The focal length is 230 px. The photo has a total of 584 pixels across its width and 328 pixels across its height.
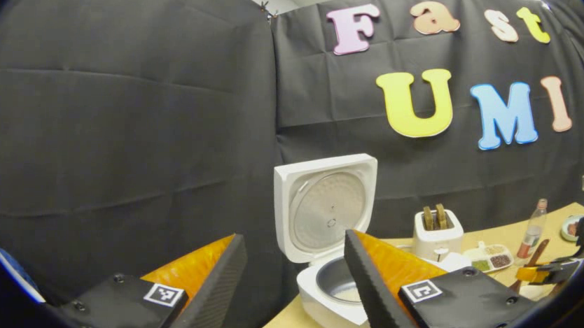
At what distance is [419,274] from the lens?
8.9 centimetres

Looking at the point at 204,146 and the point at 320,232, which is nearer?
the point at 320,232

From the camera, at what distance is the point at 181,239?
0.663 m

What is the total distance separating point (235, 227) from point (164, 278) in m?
0.834

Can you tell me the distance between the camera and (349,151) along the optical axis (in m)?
0.972

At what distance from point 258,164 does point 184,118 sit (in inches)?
16.59

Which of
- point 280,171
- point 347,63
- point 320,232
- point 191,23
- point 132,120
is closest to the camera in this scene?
point 280,171

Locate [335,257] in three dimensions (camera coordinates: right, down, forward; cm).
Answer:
(10.2, 26.1, 49.8)

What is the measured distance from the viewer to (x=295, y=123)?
110.0 centimetres

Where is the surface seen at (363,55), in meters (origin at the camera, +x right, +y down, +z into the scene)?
(0.349, -0.590, 0.925)

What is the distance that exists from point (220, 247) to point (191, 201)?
665mm

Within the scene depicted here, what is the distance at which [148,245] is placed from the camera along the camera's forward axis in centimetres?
55.5

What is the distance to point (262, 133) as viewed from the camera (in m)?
1.062

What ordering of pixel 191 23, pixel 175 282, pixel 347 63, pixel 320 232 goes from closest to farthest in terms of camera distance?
1. pixel 175 282
2. pixel 320 232
3. pixel 191 23
4. pixel 347 63

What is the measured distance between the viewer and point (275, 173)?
0.388 meters

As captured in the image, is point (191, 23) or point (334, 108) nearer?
point (191, 23)

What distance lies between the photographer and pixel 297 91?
3.601ft

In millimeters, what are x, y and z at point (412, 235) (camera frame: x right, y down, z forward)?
(524, 377, 847)

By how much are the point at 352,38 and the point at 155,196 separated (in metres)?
1.182

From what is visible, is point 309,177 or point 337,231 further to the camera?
point 337,231

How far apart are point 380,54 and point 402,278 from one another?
109.1cm

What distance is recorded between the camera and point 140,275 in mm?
505

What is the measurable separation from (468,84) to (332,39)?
73.8cm
